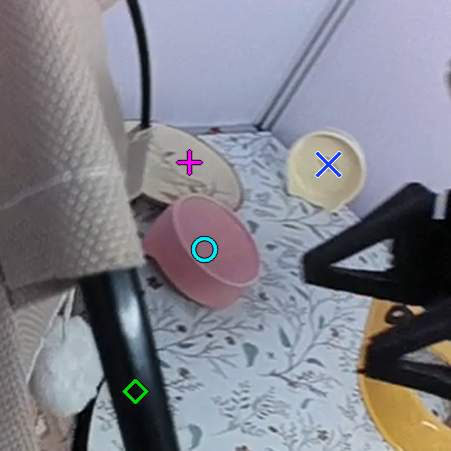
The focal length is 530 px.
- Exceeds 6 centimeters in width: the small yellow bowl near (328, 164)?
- Yes.
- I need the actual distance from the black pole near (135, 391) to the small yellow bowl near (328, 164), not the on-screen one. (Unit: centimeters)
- Approx. 82.2 centimeters.
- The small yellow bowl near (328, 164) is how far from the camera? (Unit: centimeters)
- Approx. 81.5 centimeters.
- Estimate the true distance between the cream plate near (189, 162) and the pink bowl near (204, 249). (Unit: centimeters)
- Approx. 23.4 centimeters.
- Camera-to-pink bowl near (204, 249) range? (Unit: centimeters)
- Approx. 54.0 centimeters.
